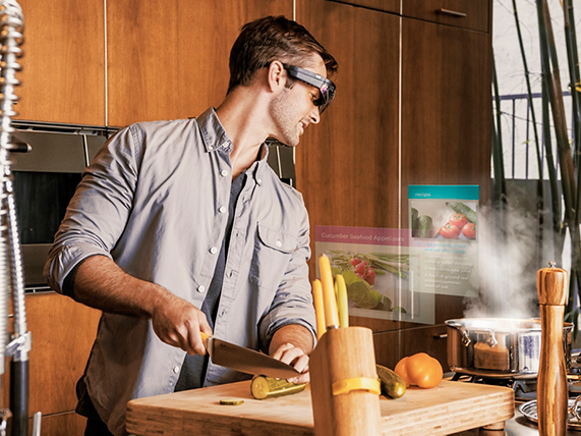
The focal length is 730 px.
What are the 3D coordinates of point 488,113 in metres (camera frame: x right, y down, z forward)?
(0.99, -0.52, 3.61)

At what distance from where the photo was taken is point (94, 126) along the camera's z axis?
2321 mm

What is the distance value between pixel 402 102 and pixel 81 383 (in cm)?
229

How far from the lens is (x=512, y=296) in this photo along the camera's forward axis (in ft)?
11.8

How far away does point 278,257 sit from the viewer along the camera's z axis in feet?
4.90

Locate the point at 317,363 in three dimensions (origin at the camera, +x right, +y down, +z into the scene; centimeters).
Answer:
(2, 13, 66)

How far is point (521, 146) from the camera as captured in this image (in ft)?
11.6

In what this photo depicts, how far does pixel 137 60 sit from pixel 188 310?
154cm

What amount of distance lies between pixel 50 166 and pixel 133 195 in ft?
3.25

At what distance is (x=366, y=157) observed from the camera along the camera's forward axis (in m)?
3.23

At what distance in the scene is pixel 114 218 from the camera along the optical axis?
4.25 ft

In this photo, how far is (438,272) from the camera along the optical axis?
3.33 metres

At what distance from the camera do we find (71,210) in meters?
1.28

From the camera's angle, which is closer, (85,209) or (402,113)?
(85,209)

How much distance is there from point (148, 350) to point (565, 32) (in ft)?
9.20

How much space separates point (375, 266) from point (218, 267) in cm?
193

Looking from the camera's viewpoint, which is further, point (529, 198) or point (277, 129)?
point (529, 198)

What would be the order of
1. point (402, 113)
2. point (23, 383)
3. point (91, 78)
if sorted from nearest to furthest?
point (23, 383)
point (91, 78)
point (402, 113)

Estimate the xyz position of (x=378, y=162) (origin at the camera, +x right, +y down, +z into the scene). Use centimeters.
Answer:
(39, -25, 326)

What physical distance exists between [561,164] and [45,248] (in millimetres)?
2358

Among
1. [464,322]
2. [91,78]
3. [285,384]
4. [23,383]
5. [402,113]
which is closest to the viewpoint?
[23,383]

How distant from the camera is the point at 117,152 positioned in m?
1.34

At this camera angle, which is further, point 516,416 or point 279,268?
point 279,268
